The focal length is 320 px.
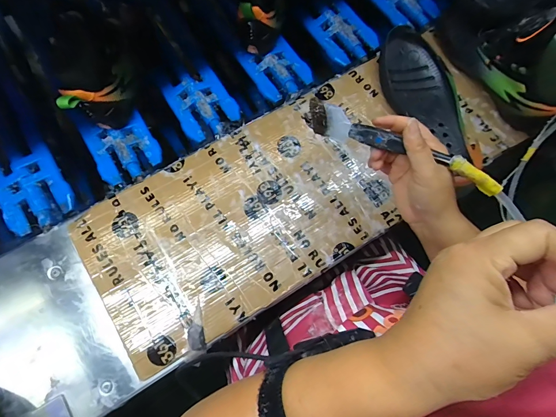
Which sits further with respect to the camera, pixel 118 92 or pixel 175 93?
pixel 175 93

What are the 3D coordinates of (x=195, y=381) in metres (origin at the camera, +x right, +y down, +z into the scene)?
(-0.130, 0.271, 0.504)

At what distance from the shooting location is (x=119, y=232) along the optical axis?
0.42 m

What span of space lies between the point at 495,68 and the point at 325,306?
1.387 ft

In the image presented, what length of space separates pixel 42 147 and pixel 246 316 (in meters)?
0.41

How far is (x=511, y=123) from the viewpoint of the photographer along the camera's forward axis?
0.51 metres

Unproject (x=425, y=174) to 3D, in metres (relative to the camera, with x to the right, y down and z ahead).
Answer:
(0.140, -0.032, 0.305)

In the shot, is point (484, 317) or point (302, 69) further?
point (302, 69)

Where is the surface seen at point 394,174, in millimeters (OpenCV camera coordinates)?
(134, -39, 372)

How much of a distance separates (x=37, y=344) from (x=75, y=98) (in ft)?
1.01

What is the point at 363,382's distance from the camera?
170mm

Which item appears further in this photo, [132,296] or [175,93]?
[175,93]

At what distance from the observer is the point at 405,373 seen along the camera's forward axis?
16.0cm

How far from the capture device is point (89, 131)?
505 millimetres

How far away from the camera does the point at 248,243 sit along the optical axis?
16.72 inches

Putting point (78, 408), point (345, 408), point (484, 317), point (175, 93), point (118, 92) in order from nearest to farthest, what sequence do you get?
1. point (484, 317)
2. point (345, 408)
3. point (78, 408)
4. point (118, 92)
5. point (175, 93)

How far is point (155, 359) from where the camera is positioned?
1.243 feet

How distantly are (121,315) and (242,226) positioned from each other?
183 millimetres

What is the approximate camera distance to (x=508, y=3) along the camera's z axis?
0.52 metres

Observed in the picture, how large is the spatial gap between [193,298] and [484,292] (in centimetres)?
33.0

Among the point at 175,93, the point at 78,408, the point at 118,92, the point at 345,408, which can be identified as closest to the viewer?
the point at 345,408

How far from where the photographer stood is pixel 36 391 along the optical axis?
14.65 inches

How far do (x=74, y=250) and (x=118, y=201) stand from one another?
3.21 inches
